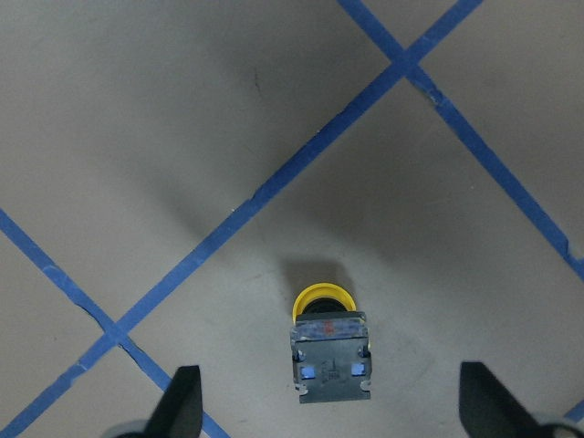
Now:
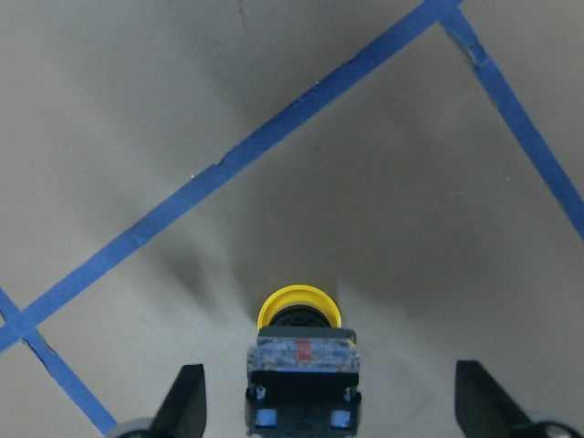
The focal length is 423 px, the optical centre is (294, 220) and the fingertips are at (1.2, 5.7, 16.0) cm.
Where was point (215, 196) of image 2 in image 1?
[251, 223]
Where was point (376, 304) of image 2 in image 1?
[381, 291]
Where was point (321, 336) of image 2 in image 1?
[340, 317]
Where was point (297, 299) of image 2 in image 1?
[321, 294]
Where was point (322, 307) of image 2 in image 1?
[340, 298]
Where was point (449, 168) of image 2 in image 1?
[426, 183]
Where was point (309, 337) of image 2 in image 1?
[332, 318]
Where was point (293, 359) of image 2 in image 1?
[322, 332]
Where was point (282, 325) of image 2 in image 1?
[312, 312]
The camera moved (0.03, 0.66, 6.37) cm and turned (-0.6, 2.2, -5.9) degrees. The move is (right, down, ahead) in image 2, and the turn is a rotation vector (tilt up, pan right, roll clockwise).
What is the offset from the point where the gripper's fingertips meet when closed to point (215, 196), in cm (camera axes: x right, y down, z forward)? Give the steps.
Match in image 1: (251, 223)
Lens distortion: small
Corrected for the turn = (251, 223) rotated by (0.6, -2.2, 5.9) degrees = (235, 213)
Parallax in x = 235 - 215 = 20 px
Pixels from centre = 235 - 294 = -59 px
Depth = (focal length * move right - pixels from centre * move ahead) / parallax = (423 * 0.03 - (-59) * 6.37) / 20 = (12.69 - (-375.83)) / 20 = 388.52 / 20 = 19.4 cm
Right of the camera = (x - centre x) * depth / focal length = (215 - 294) * 19.4 / 423 = -3.6 cm
Down from the camera = (y - centre y) * depth / focal length = (196 - 220) * 19.4 / 423 = -1.1 cm
From the fingertips = (right, down, depth) - fingertips = (-3.6, -1.1, 19.4) - (1.2, 5.7, 16.0) = (-4.8, -6.8, 3.4) cm
Would closing now pinch that exact spot? no
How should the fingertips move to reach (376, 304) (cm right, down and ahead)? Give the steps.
Match in image 1: (381, 291)
Lens distortion: small
Corrected for the turn = (381, 291) rotated by (0.6, -2.2, 5.9) degrees = (357, 294)
Parallax in x = 357 - 376 = -19 px
Pixels from centre = 357 - 294 = 63 px
Depth = (focal length * move right - pixels from centre * move ahead) / parallax = (423 * 0.03 - 63 * 6.37) / (-19) = (12.69 - 401.31) / (-19) = -388.62 / (-19) = 20.5 cm
Right of the camera = (x - centre x) * depth / focal length = (376 - 294) * 20.5 / 423 = 4.0 cm
Down from the camera = (y - centre y) * depth / focal length = (304 - 220) * 20.5 / 423 = 4.1 cm
From the fingertips = (right, down, depth) - fingertips = (4.0, 4.1, 20.5) - (1.2, 5.7, 16.0) = (2.8, -1.6, 4.5) cm
Would closing now pinch that exact spot? no
